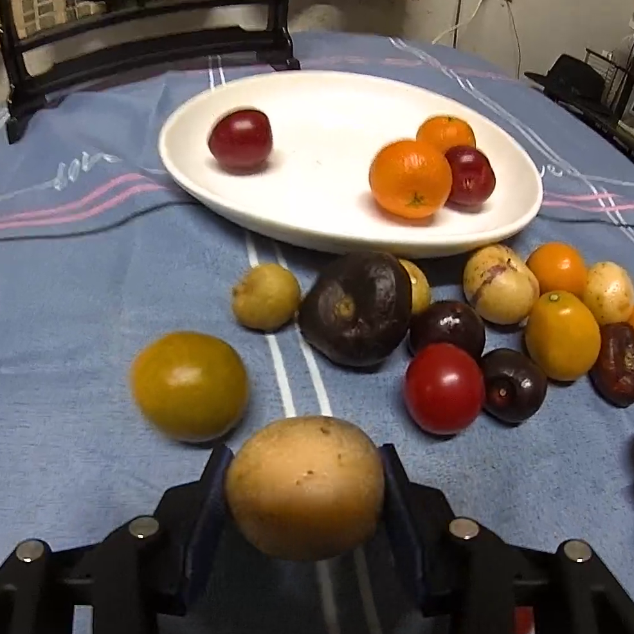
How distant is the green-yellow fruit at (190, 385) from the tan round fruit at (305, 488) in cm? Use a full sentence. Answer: The distance separating the tan round fruit at (305, 488) and the green-yellow fruit at (190, 385) is roughly 4.9 centimetres.
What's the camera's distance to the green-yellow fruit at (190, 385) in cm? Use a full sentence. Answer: In camera coordinates, the green-yellow fruit at (190, 385) has a depth of 11.8 centimetres.
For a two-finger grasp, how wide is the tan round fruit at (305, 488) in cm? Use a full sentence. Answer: The tan round fruit at (305, 488) is approximately 4.2 centimetres in width.
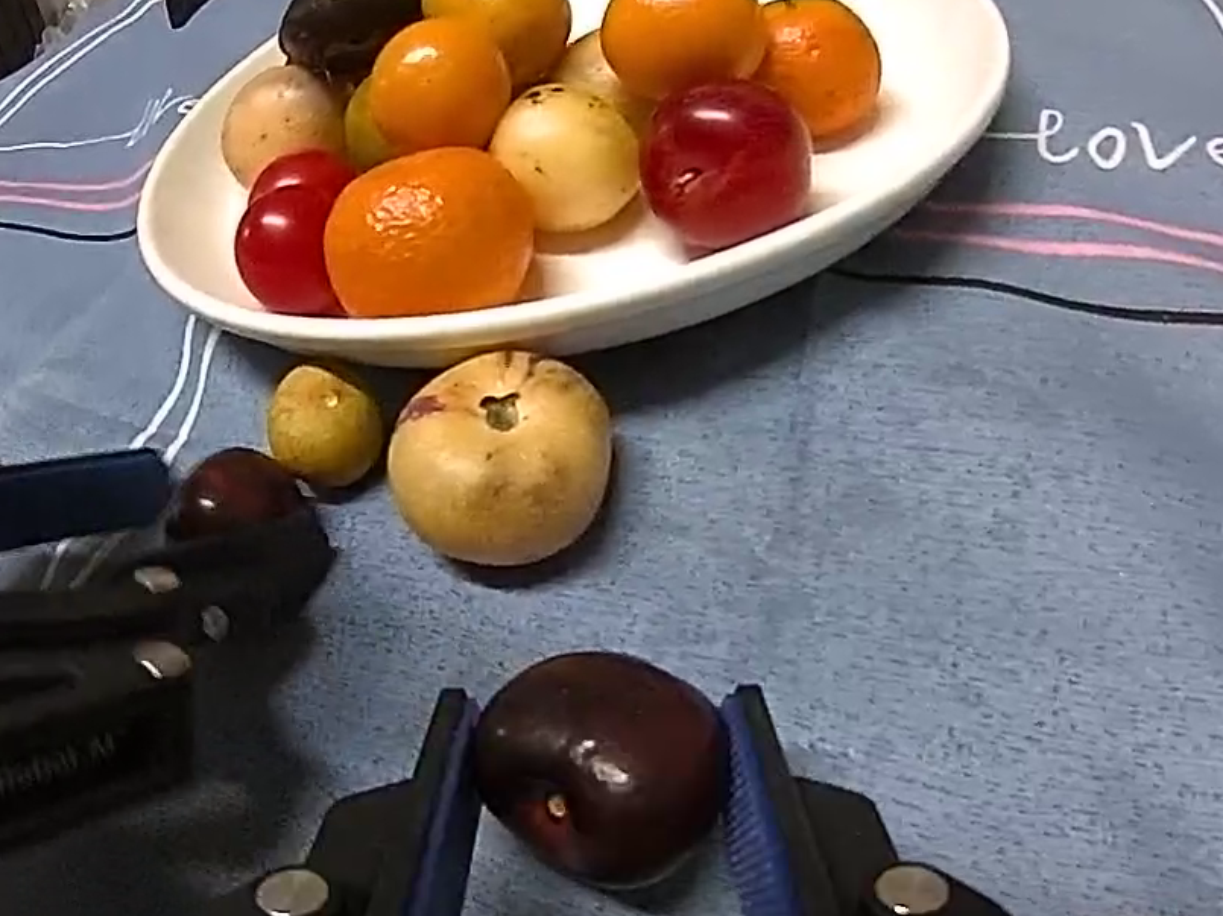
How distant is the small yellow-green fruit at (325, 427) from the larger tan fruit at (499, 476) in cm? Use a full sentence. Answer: The distance separating the larger tan fruit at (499, 476) and the small yellow-green fruit at (325, 427) is roughly 4.8 centimetres.
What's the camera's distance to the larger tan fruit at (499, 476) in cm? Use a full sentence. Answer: In camera coordinates, the larger tan fruit at (499, 476) has a depth of 15.6 centimetres.
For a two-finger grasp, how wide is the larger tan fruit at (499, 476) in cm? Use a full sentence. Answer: The larger tan fruit at (499, 476) is approximately 3.9 centimetres in width.
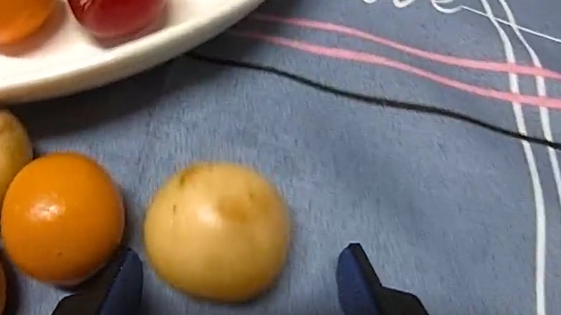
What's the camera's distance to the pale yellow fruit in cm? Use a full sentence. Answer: In camera coordinates, the pale yellow fruit has a depth of 10.0 centimetres.
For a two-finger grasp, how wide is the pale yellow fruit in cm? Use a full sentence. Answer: The pale yellow fruit is approximately 3.7 centimetres in width.
